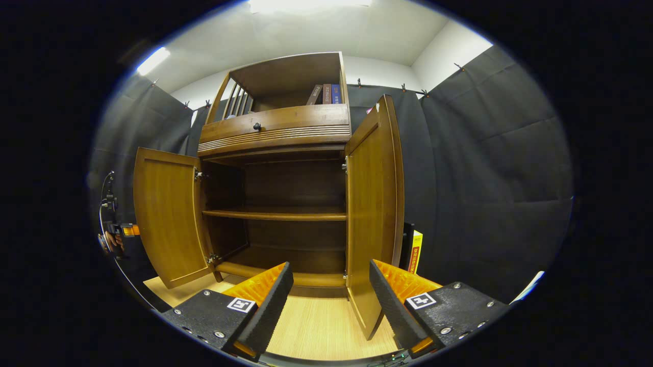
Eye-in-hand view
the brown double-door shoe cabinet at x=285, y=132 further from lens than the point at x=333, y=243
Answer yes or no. No.
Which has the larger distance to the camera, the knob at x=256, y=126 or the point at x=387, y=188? knob at x=256, y=126
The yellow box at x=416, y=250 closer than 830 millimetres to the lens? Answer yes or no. Yes.
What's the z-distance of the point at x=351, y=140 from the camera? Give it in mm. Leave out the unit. 391
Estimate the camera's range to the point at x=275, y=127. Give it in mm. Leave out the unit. 484
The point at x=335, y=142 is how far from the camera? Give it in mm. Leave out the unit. 477
